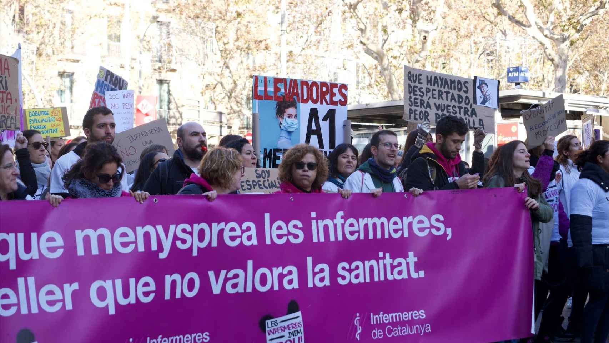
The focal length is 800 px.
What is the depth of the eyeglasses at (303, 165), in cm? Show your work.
Edge pixels: (294, 165), (317, 166)
Physical size ≈ 15.0 cm
Size in the image = √((317 − 294)² + (166 − 165)²) = 23 px
Distance from the camera = focal length × physical size ÷ size in the image = 800 × 15.0 ÷ 23 = 521.7 cm
